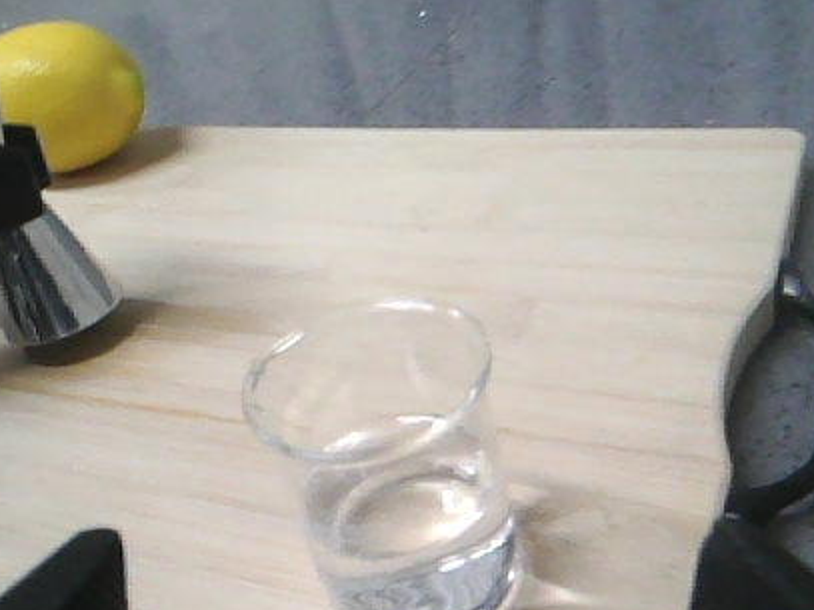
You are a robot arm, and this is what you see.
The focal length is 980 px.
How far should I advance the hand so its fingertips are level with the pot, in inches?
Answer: Can't see any pot
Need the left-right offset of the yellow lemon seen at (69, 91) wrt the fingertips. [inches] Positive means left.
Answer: 5.6
